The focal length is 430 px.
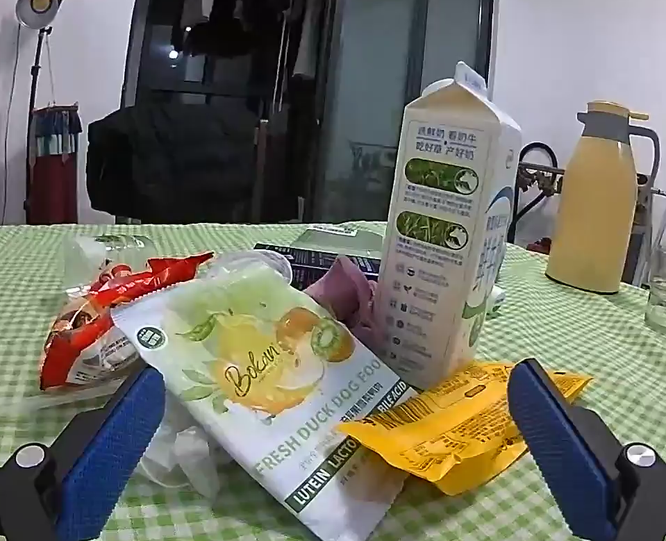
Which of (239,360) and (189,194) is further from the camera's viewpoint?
(189,194)

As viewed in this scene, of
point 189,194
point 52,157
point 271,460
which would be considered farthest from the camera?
point 52,157

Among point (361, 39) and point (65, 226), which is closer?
point (65, 226)

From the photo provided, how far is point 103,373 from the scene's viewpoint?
23.3 centimetres

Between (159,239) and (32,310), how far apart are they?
12.06 inches

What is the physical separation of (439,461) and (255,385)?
106mm

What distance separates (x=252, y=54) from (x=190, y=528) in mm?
3777

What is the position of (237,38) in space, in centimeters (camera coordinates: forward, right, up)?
(322.4, -82.4, 197.9)

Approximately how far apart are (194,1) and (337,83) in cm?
150.0

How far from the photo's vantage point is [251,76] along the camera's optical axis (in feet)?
11.155

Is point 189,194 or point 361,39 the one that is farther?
point 361,39

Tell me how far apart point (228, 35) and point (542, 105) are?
261.7 cm

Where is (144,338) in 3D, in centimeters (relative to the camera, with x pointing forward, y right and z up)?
(21.8, -10.4, -3.8)

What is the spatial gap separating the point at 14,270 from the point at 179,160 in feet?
2.402

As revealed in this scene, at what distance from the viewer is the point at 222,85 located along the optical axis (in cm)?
336.6

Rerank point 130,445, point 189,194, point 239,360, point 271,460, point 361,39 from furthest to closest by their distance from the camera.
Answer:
point 361,39, point 189,194, point 239,360, point 271,460, point 130,445

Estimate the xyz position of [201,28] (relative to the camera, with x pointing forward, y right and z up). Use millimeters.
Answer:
(3075, -1125, 2031)

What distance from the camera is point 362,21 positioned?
2.175 metres

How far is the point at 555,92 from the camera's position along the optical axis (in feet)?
8.480

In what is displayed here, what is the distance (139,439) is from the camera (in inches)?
3.63

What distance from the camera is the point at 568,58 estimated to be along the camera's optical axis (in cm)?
243.2

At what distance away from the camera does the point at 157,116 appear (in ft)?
3.549

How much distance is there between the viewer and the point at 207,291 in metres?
0.260
